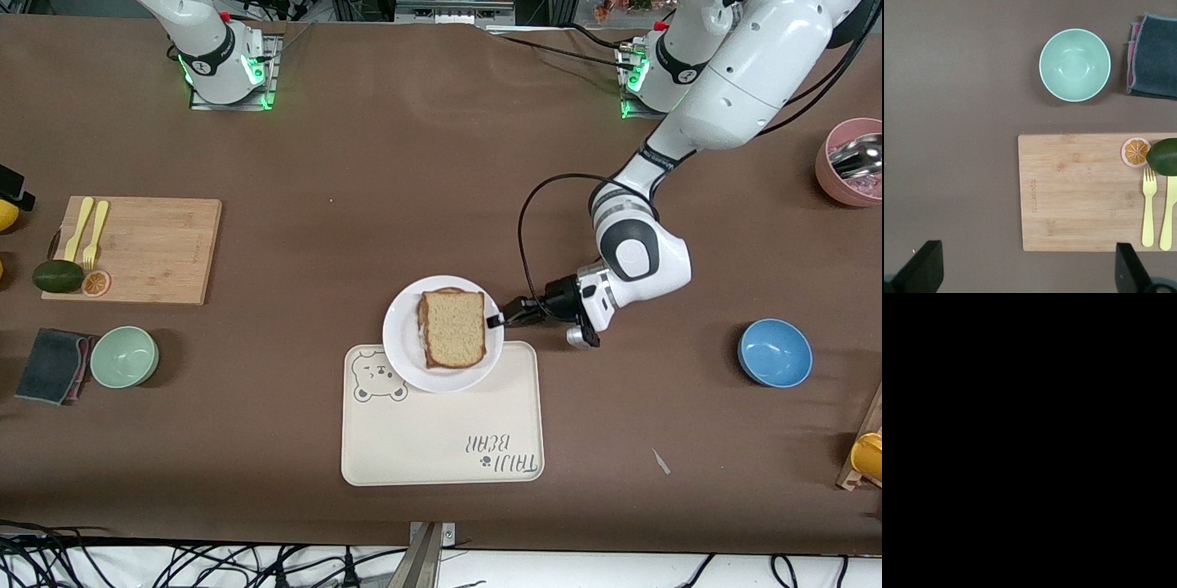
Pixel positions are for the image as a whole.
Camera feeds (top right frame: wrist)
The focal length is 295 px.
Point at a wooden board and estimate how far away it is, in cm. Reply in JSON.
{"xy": [1105, 190], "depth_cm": 56.7}
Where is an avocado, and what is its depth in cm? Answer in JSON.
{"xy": [1173, 156], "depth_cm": 49.0}
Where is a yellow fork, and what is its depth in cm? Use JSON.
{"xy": [1149, 206], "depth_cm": 56.4}
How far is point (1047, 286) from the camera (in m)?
0.62
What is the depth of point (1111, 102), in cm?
55.4
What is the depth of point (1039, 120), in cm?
56.7
